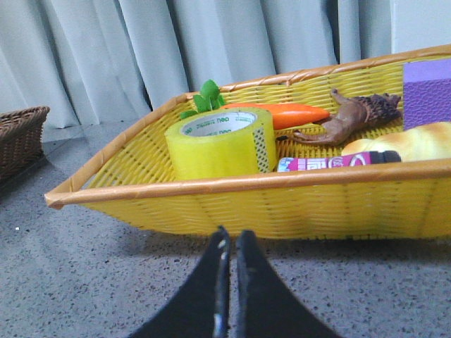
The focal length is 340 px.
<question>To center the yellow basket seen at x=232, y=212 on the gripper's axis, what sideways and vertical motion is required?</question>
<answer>4 millimeters to the right; 38 millimeters down</answer>
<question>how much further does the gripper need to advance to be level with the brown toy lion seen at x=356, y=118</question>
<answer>261 millimeters</answer>
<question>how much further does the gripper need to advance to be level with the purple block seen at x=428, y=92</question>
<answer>220 millimeters</answer>
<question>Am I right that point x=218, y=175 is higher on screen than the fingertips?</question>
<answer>yes</answer>
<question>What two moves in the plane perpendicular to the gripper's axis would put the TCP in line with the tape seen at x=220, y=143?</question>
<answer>5 millimeters to the left; 22 millimeters down</answer>
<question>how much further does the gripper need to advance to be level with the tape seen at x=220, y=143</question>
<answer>197 millimeters</answer>
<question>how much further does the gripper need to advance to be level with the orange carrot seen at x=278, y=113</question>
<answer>275 millimeters</answer>
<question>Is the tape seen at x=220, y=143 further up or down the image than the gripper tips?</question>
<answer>up</answer>
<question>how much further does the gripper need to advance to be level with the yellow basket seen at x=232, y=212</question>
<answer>99 millimeters</answer>
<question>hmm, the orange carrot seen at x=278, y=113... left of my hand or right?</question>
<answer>right</answer>
